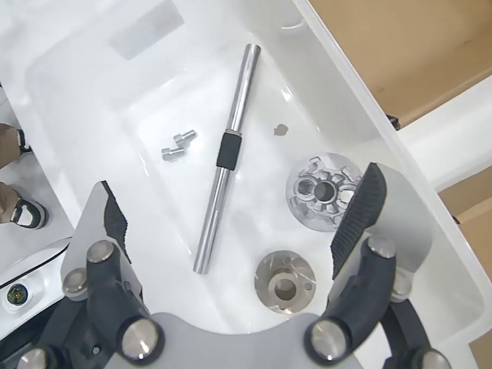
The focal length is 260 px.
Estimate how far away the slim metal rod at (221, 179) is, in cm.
25.2
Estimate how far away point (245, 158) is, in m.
0.25
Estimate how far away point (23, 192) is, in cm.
83.4
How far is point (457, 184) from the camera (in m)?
0.22
